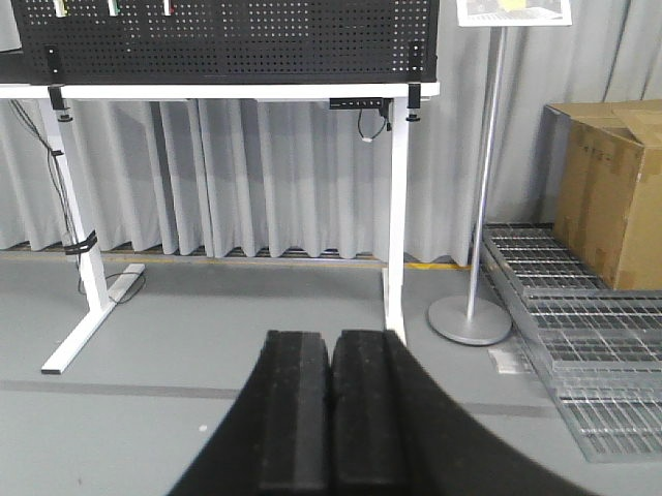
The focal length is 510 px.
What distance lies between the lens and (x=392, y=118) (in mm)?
1474

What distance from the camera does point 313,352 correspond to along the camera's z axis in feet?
0.35

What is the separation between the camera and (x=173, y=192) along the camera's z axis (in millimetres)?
2096

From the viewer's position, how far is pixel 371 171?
2.06 m

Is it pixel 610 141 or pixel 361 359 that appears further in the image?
pixel 610 141

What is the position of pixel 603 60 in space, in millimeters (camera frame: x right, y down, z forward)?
(1039, -649, 1947)

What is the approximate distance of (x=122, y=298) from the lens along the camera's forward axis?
1.95m

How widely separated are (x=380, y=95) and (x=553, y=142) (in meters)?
1.17

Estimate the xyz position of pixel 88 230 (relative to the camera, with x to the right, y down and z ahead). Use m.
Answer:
(-0.803, -0.002, 1.724)

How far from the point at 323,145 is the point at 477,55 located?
0.65 meters

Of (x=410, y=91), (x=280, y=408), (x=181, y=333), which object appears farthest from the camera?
(x=181, y=333)

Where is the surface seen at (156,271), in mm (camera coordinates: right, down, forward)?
(-719, 166, 2149)

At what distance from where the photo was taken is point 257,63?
123.4 centimetres

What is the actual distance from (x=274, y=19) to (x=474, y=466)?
1.25 metres

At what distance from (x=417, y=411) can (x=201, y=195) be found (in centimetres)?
208.2

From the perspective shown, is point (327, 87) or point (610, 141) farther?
point (610, 141)

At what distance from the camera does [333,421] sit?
8.8 cm

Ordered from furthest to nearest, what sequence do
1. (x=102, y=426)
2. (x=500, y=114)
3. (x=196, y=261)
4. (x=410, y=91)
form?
(x=196, y=261), (x=500, y=114), (x=102, y=426), (x=410, y=91)

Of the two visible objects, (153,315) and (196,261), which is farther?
(196,261)

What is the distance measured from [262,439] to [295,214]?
6.878ft

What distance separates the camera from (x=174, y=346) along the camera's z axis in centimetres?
166.8

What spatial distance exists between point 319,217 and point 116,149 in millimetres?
857

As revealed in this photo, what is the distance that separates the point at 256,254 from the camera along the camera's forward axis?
2.21 m
